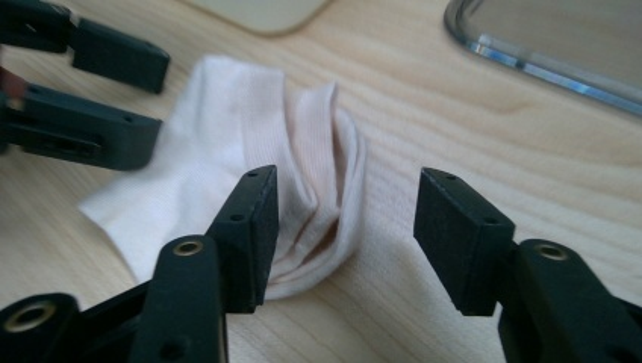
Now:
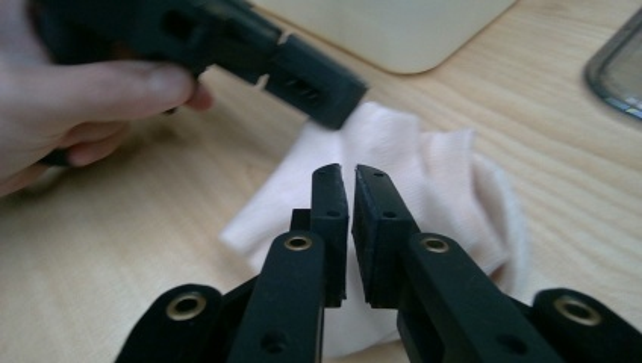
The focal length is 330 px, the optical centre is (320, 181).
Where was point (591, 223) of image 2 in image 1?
[437, 163]
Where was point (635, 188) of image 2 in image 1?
[479, 125]
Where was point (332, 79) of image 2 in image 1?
moved
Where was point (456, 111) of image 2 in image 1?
[321, 66]
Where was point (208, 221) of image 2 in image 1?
[57, 212]
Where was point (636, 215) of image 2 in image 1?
[477, 151]
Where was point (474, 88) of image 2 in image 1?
[341, 41]
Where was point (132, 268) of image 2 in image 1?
out of view
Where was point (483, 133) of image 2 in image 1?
[346, 86]
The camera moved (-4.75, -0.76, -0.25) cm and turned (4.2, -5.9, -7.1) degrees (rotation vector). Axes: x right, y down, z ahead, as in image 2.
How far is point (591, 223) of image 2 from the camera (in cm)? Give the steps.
Same point in image 1: (437, 163)
Lens distortion: small
Without the rotation = (437, 163) rotated by (-4.2, 5.9, 7.1) degrees = (477, 204)
Shift in x = 477 - 591 = -114 px
Pixels from centre = 477 - 320 = 157 px
Depth = (focal length * move right - pixels from centre * move ahead) / shift = (330 * (-4.75) - 157 * (-0.25)) / (-114) = (-1567.5 - (-39.25)) / (-114) = -1528.25 / (-114) = 13.4 cm
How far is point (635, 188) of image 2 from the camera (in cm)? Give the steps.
Same point in image 1: (479, 125)
Lens distortion: small
Without the rotation = (479, 125) rotated by (-4.2, 5.9, 7.1) degrees = (526, 170)
Shift in x = 526 - 635 = -109 px
Pixels from centre = 526 - 320 = 206 px
Depth = (focal length * move right - pixels from centre * move ahead) / shift = (330 * (-4.75) - 206 * (-0.25)) / (-109) = (-1567.5 - (-51.5)) / (-109) = -1516 / (-109) = 13.9 cm
